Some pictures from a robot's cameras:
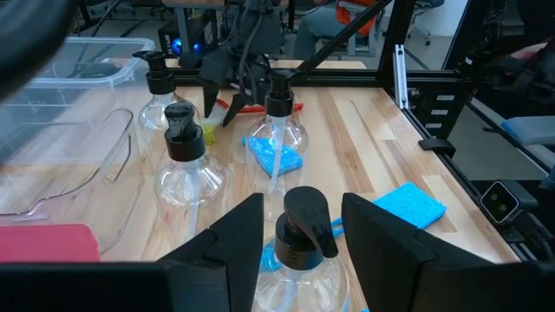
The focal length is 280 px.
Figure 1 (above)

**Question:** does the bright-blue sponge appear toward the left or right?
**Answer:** right

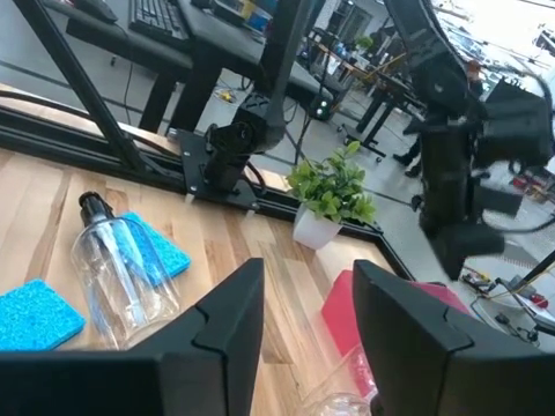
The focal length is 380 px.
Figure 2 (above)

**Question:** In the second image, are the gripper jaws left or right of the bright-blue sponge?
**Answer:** right

